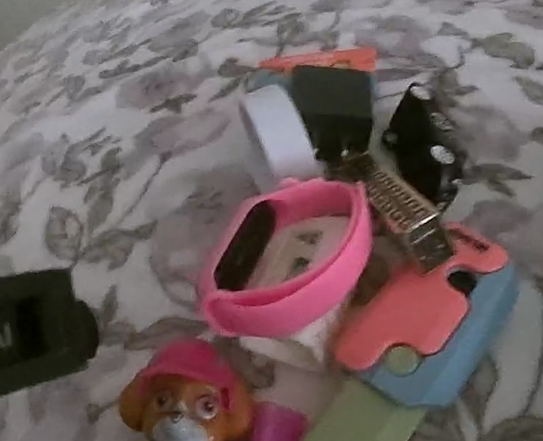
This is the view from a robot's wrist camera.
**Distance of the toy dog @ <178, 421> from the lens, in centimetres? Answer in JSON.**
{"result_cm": 12.8}

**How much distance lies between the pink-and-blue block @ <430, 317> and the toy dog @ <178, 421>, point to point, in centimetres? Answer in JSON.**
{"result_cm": 8.8}

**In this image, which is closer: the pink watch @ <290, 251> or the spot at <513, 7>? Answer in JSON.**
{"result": "pink watch @ <290, 251>"}

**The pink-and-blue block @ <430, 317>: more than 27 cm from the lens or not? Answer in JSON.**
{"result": false}

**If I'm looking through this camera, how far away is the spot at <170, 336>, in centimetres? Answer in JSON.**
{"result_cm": 18.6}

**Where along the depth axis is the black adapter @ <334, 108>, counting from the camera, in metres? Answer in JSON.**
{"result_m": 0.204}

